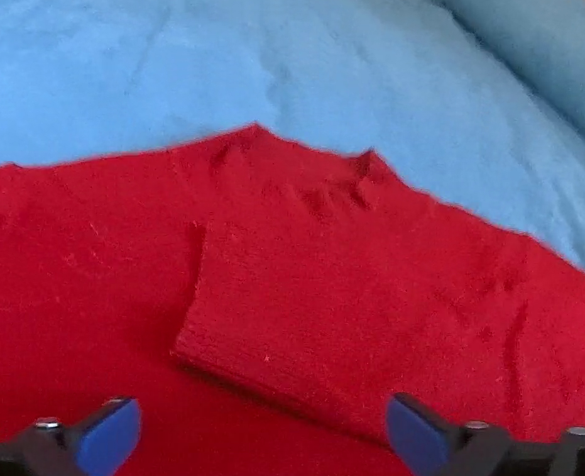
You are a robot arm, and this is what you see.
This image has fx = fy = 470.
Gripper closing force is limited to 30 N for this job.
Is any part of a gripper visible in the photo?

Yes, at the bottom edge.

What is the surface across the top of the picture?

It is a soft, light blue fabric surface, perhaps a couch or a bed.

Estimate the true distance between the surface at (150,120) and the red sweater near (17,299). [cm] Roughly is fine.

14

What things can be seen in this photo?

A red piece of knitted clothing or cloth, a soft blue surface under it, and two gripper fingertips.

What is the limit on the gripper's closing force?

30 N

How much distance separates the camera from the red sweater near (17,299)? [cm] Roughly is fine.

14

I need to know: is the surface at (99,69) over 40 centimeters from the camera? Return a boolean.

False

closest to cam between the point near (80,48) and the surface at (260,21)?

point near (80,48)

